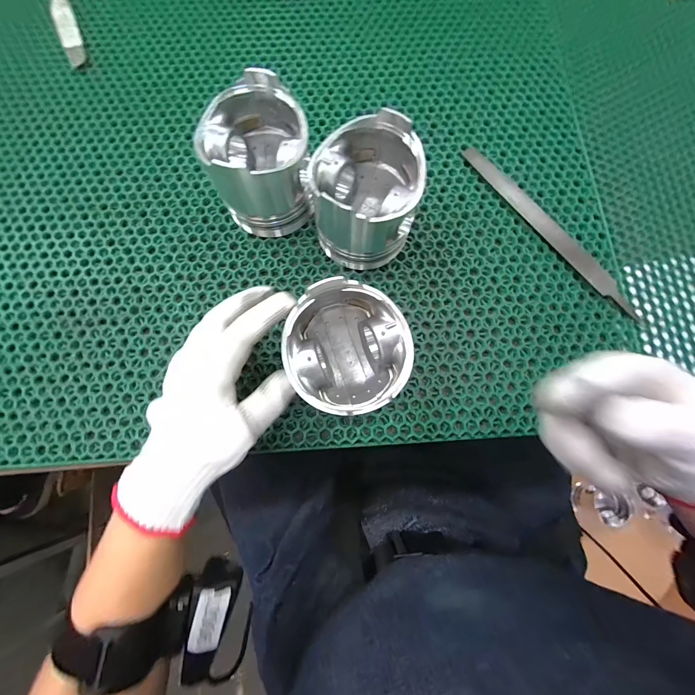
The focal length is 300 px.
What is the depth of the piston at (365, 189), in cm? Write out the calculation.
Edge pixels: (365, 114), (365, 270)
Real size ≈ 13.8 cm
Size in pixels = 270 - 114 = 156 px
Depth = focal length * real size / size in pixels = 300 * 13.8 / 156 = 26.5 cm
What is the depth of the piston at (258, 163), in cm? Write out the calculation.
Edge pixels: (255, 68), (255, 236)
Real size ≈ 15.2 cm
Size in pixels = 236 - 68 = 168 px
Depth = focal length * real size / size in pixels = 300 * 15.2 / 168 = 27.1 cm
